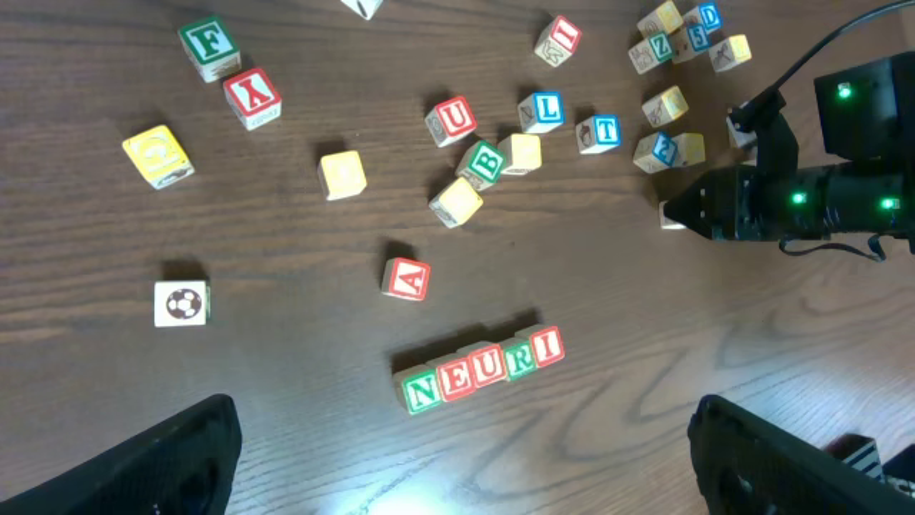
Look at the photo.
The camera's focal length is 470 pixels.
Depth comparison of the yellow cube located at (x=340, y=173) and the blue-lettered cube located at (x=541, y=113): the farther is the blue-lettered cube.
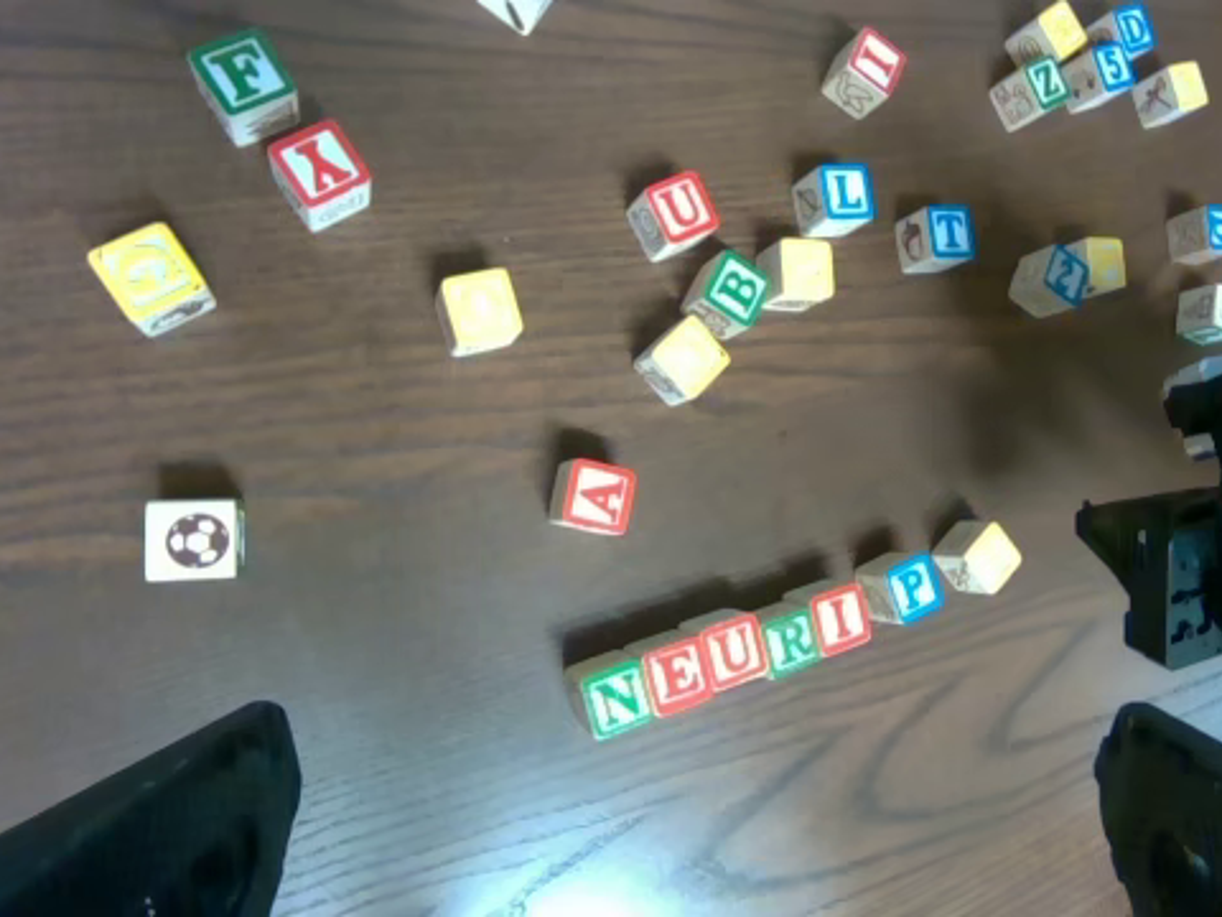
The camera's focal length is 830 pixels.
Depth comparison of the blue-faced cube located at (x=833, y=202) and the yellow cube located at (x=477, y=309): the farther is the blue-faced cube.
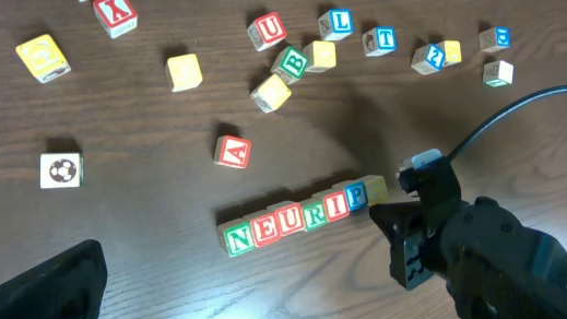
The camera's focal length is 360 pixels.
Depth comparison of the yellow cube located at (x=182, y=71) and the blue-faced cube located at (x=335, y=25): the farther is the blue-faced cube.
